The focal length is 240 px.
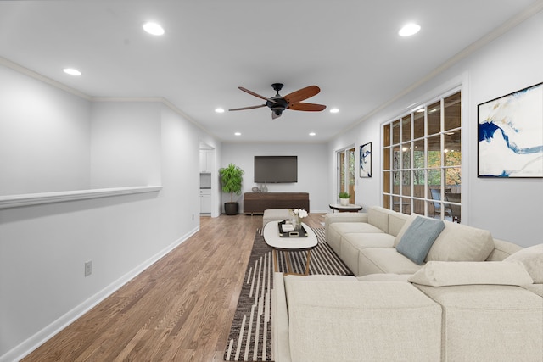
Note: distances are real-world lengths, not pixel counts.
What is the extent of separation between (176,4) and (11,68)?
2.19 metres

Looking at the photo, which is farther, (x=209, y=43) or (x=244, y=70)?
(x=244, y=70)

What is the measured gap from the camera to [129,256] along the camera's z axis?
9.70 feet

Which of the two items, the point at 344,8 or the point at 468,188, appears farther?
the point at 468,188

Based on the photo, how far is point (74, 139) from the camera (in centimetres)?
334

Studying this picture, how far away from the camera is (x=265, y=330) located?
1.90 m

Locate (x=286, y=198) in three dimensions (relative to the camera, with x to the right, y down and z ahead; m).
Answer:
(0.47, 0.56, 7.63)

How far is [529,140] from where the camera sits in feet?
5.89

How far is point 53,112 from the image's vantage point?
300 centimetres

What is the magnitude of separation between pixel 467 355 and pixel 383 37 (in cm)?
229

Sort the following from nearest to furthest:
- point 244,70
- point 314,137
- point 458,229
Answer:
point 458,229 < point 244,70 < point 314,137

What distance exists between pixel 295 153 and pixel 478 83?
6.10 meters

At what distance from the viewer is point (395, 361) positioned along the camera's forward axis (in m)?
0.81

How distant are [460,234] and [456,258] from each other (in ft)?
0.71

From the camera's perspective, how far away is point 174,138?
13.5 feet

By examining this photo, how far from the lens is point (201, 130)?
5723mm

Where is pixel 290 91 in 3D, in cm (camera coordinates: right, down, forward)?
(27, -127, 342)

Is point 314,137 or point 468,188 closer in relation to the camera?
point 468,188

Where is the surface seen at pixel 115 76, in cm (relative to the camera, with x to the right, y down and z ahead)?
(-187, -125, 289)

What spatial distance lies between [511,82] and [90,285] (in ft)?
13.5

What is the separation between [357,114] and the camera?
189 inches

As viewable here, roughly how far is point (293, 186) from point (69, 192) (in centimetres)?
668

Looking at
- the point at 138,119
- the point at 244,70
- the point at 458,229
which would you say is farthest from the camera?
the point at 138,119
